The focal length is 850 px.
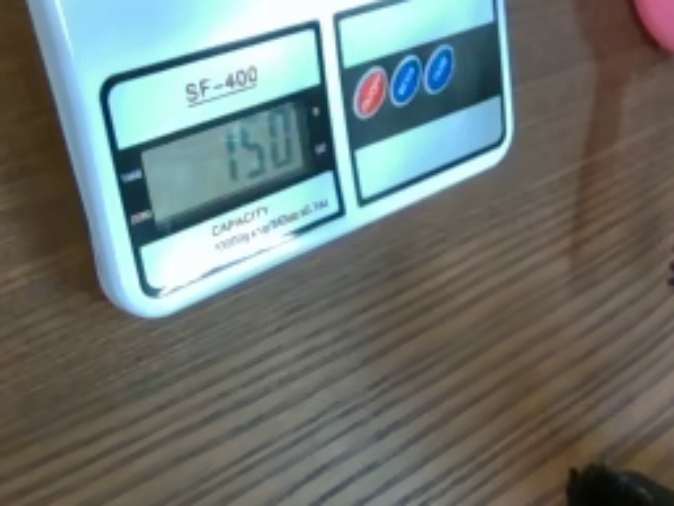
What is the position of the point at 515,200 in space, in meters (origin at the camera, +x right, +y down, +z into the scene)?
(0.061, -0.019, 0.315)

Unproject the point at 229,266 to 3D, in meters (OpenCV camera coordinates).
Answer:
(-0.028, 0.003, 0.219)

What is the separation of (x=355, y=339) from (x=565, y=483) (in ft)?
0.418

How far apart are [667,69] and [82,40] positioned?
272 millimetres

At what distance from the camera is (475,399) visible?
12.21 inches

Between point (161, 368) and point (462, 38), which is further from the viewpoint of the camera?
point (462, 38)

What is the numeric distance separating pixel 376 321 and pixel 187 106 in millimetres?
106

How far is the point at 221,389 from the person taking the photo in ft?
0.786

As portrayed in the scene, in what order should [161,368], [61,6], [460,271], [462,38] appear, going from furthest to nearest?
1. [460,271]
2. [462,38]
3. [161,368]
4. [61,6]

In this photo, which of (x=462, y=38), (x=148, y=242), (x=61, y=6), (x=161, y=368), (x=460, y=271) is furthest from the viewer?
(x=460, y=271)

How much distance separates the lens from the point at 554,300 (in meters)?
0.334

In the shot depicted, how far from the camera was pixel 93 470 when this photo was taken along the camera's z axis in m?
0.216

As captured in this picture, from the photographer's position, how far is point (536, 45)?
317 millimetres

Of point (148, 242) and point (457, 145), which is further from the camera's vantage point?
point (457, 145)

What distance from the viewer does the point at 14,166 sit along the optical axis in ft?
0.638

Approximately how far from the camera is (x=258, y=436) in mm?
250

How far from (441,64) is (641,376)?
7.20 inches

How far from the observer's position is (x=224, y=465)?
24.2 centimetres

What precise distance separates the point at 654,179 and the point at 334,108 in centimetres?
19.0

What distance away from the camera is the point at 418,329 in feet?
0.947

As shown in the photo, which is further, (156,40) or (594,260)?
(594,260)

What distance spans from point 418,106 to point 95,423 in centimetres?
12.8

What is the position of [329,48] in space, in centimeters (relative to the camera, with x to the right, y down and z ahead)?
(-0.3, -5.5, 22.7)
